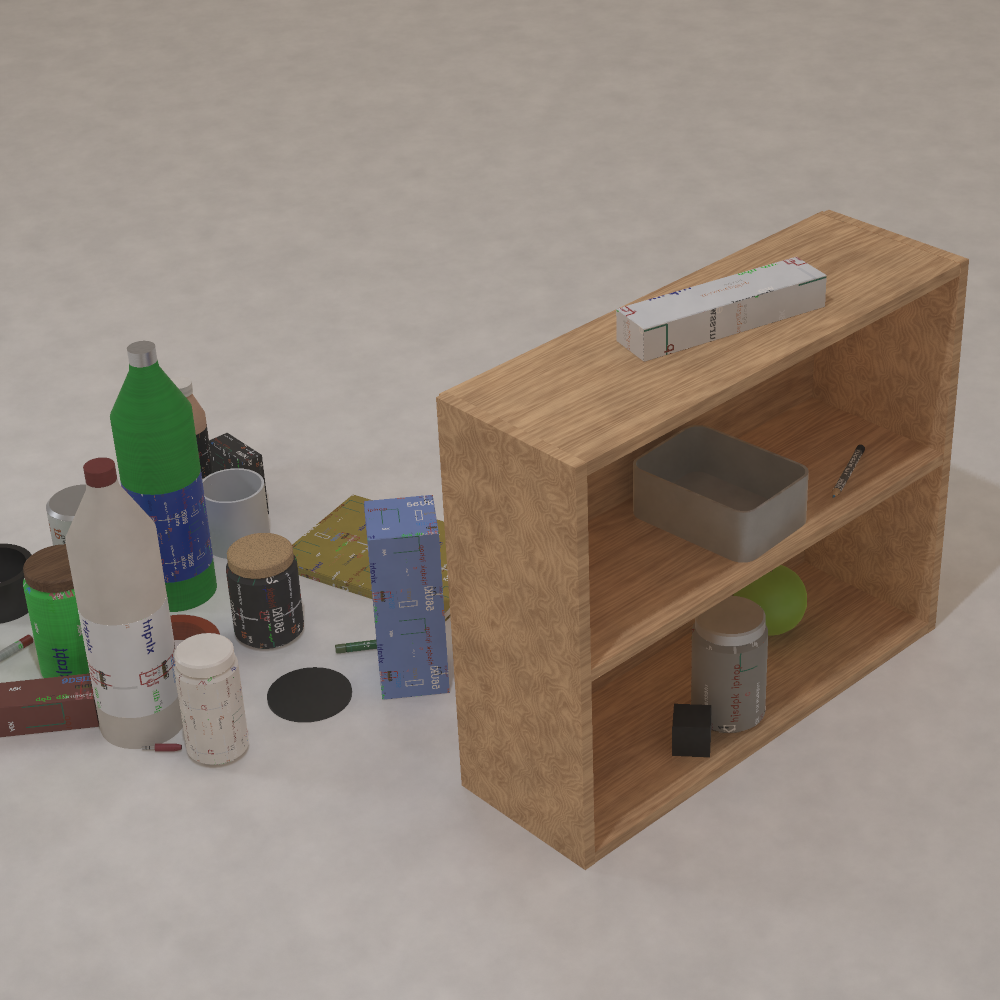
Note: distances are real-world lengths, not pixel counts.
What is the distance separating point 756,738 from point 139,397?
73.4cm

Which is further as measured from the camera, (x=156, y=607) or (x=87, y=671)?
(x=87, y=671)

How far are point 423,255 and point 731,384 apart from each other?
4.368 ft

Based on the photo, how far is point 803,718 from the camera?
6.696 ft

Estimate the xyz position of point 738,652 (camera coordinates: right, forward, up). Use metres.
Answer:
(0.231, 1.947, -0.148)

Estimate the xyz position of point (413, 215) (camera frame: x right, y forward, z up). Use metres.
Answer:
(-0.135, 3.132, 0.443)

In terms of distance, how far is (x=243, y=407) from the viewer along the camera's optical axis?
263.6 centimetres

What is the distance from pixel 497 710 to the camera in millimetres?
1870

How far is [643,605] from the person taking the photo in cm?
183.3

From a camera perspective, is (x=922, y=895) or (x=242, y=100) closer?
(x=922, y=895)

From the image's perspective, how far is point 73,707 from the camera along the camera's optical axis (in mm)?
2060

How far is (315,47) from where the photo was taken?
3.804 metres

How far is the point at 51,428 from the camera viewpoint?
2.610 m

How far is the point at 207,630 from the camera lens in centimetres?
217.3

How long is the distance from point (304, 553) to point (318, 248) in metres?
0.854

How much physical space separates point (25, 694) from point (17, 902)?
271 millimetres

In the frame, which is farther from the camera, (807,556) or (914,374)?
(807,556)

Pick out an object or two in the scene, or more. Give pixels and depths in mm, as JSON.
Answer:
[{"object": "bin", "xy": [724, 482], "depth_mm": 2001}, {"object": "box", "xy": [407, 596], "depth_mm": 2030}]
